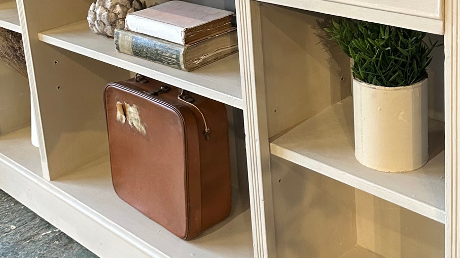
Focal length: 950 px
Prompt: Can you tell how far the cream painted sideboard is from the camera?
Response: Estimated at 1.62 meters.

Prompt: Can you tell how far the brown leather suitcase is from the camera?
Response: Estimated at 1.80 meters.

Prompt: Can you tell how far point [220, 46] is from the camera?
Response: Estimated at 1.73 meters.

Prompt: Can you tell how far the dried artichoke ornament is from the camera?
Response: Estimated at 1.92 meters.

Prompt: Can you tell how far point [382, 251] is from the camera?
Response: Estimated at 1.75 meters.

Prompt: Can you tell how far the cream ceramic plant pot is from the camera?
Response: Estimated at 1.40 meters.

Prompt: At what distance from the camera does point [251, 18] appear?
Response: It's roughly 1.47 meters from the lens.

